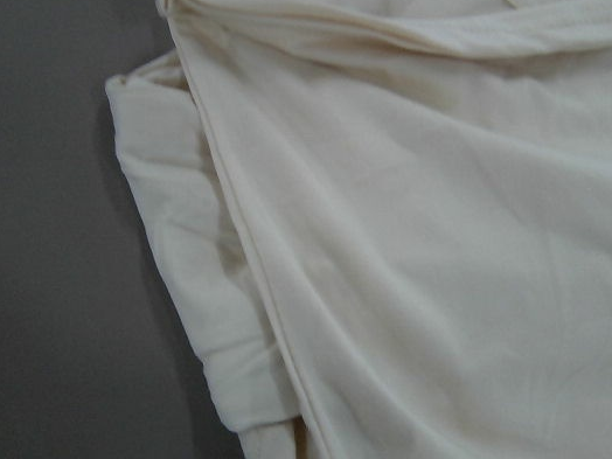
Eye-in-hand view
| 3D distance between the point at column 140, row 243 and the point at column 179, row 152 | 3.6 cm |
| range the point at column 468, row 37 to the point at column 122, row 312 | 17.3 cm |
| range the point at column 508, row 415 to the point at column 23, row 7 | 23.8 cm |
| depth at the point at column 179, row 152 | 20.1 cm |
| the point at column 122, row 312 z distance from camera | 19.0 cm |
